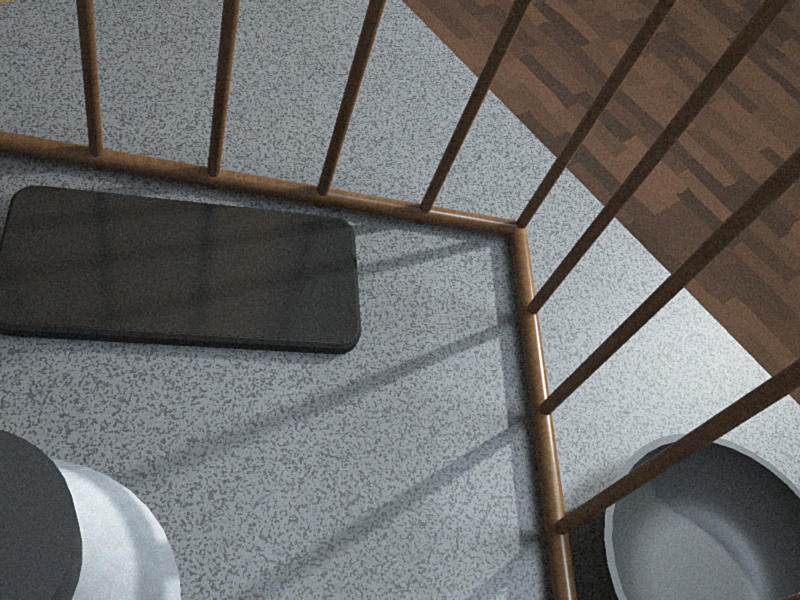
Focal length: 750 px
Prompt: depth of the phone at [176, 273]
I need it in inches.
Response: Approx. 11.8 inches.

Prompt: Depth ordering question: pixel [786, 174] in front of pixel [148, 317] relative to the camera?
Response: Yes.

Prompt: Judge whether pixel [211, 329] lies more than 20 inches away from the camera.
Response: No.

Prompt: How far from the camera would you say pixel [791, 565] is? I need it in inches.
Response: Approx. 11.9 inches.

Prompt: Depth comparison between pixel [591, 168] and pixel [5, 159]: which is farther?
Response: Pixel [591, 168].

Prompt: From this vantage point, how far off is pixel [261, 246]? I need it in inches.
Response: Approx. 12.5 inches.

